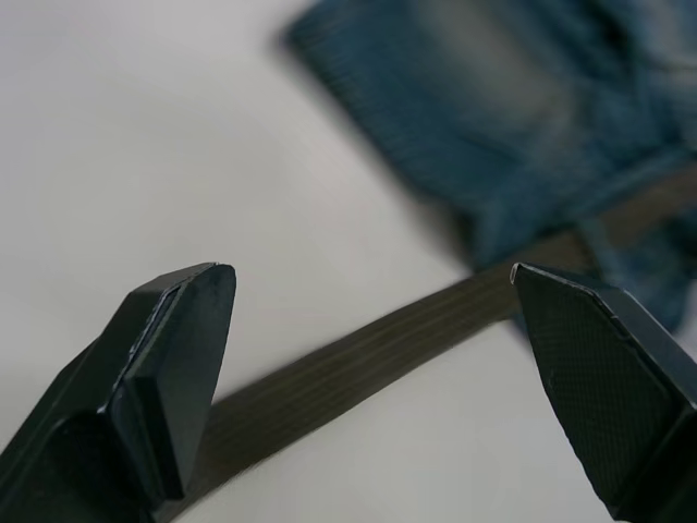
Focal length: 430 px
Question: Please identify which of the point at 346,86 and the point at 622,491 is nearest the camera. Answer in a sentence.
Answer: Pretty sure it's the point at 622,491.

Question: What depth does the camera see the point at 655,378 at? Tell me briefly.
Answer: 0.059 metres.

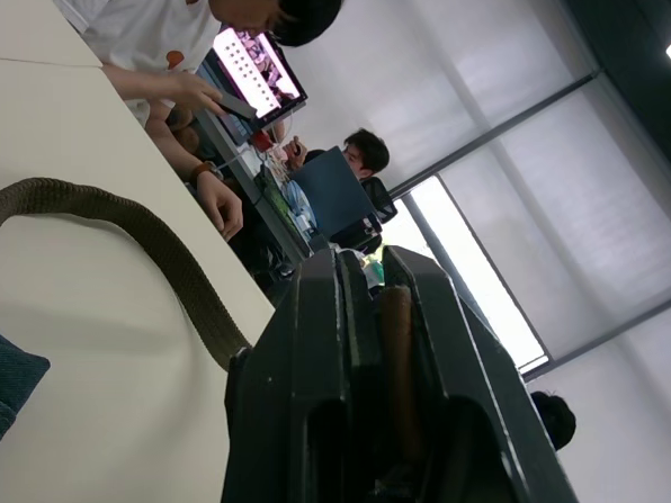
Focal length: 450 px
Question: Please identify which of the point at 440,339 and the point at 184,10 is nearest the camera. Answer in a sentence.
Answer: Pretty sure it's the point at 440,339.

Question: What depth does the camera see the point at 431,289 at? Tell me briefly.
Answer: 0.070 metres.

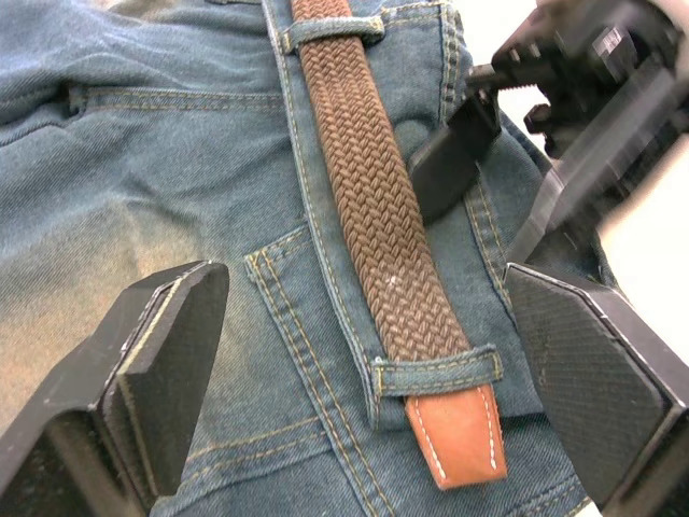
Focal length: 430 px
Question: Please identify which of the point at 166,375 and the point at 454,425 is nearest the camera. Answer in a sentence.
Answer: Pretty sure it's the point at 166,375.

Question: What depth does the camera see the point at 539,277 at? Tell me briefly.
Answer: 0.096 metres.

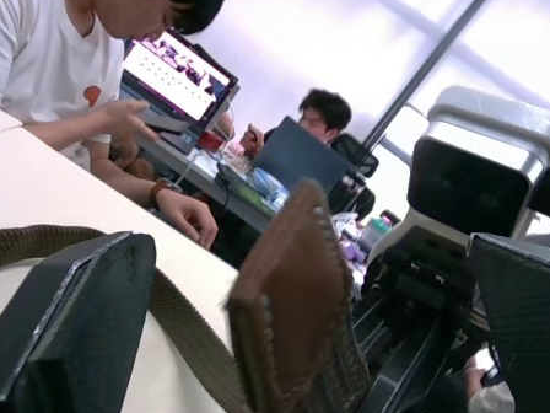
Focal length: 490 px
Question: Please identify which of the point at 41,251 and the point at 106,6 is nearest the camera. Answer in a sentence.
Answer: Pretty sure it's the point at 41,251.

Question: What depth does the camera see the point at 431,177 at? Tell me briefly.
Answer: 0.168 metres.

